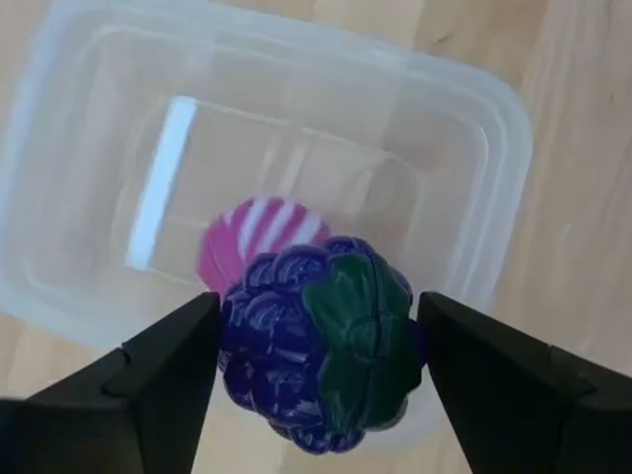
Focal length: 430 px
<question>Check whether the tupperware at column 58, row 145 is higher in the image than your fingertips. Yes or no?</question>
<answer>Yes.</answer>
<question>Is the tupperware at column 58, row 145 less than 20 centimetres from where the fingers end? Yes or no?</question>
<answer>Yes</answer>
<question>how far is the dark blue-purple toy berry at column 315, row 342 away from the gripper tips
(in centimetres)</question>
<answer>The dark blue-purple toy berry at column 315, row 342 is 2 centimetres away.</answer>
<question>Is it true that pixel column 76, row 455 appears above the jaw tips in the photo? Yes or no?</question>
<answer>No.</answer>
